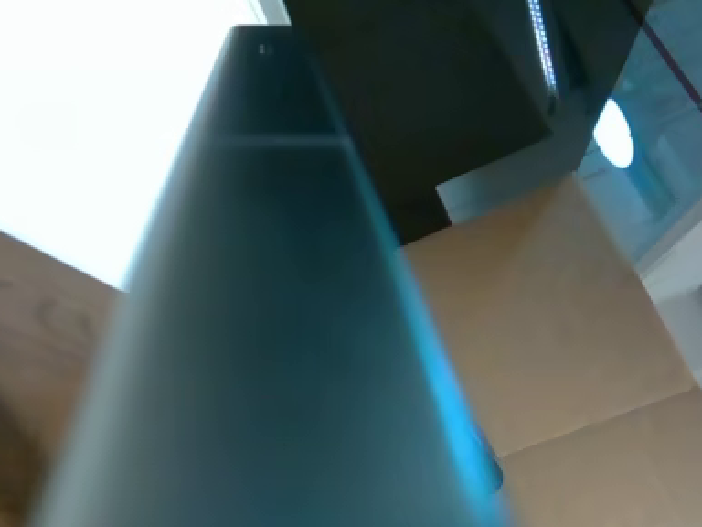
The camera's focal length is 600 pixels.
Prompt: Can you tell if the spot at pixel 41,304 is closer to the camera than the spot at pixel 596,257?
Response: Yes.

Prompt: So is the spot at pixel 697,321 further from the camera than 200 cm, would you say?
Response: Yes.

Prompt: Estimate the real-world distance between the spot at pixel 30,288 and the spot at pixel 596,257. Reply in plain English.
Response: The direct distance between the spot at pixel 30,288 and the spot at pixel 596,257 works out to 89.9 cm.

